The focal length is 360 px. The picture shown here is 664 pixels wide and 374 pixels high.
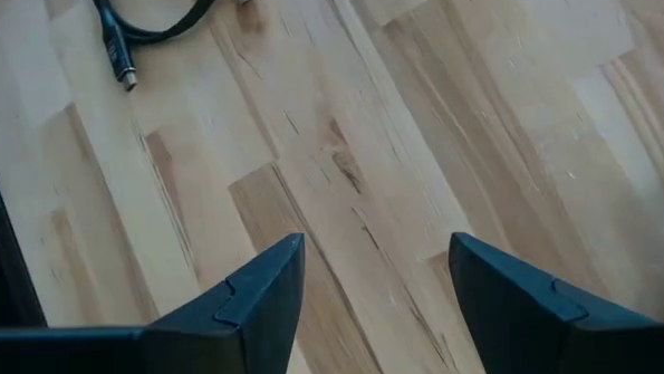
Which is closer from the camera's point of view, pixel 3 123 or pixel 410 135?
pixel 410 135

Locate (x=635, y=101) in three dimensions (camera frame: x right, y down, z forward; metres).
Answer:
(0.171, -0.048, 0.193)

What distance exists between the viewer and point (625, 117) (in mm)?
194

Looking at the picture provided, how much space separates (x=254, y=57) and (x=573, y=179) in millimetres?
217

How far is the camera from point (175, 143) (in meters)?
0.27

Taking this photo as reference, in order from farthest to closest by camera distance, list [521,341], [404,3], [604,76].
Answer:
[404,3] → [604,76] → [521,341]

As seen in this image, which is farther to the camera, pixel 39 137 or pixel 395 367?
pixel 39 137

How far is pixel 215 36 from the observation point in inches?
10.27

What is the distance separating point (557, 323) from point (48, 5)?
39.8cm

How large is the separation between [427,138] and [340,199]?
0.07 metres

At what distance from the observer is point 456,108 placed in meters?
0.22

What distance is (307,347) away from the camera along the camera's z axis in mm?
238

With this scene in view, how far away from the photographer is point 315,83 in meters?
0.24

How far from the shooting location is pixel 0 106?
309mm

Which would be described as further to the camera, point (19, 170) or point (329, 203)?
point (19, 170)

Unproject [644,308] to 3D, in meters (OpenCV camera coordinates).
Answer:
(0.172, 0.067, 0.189)

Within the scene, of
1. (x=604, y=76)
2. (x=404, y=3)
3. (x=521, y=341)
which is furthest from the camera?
(x=404, y=3)

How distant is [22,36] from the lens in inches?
12.03

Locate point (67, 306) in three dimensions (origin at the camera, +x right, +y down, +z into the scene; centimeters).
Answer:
(-20.4, 9.2, 28.8)

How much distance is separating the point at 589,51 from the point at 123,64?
0.30m

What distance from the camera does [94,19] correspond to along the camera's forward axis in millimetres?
288

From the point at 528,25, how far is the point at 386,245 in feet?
0.52

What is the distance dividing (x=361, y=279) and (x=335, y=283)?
0.056 ft
